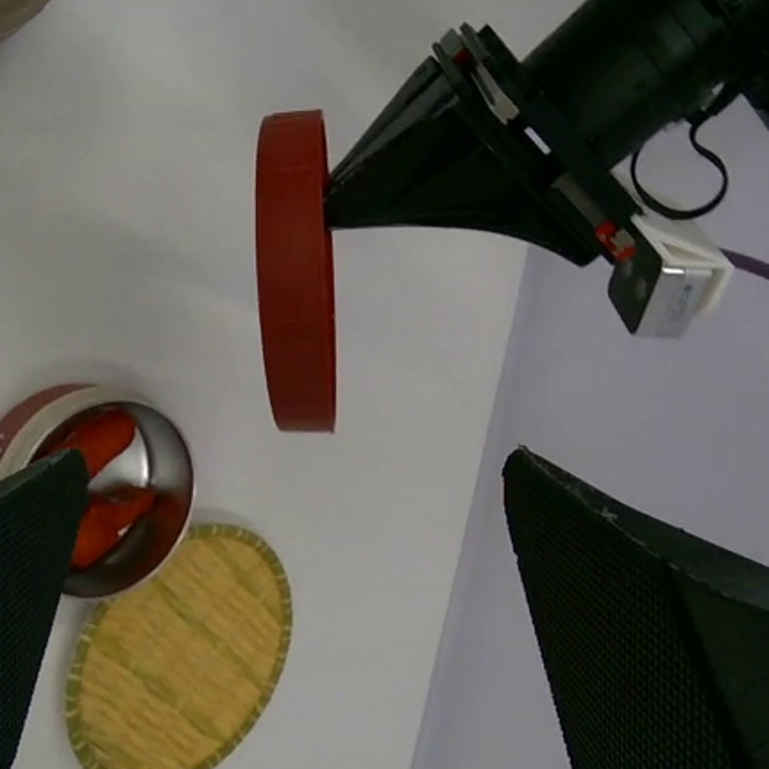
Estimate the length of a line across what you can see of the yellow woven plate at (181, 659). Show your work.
Actual span ~ 17.7 cm
Edges: (74, 752), (287, 579)
Apparent span = sqrt((287 - 74)**2 + (752 - 579)**2) = 274 px
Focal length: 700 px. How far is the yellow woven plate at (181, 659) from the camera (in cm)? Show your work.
Distance from the camera = focal length * actual span / apparent span = 700 * 17.7 / 274 = 45.2 cm
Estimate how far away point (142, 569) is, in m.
0.395
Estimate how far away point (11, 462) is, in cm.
34.6
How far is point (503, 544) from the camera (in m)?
0.719
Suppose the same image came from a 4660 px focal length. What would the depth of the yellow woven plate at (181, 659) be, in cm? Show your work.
Distance from the camera = focal length * actual span / apparent span = 4660 * 17.7 / 274 = 301.0 cm
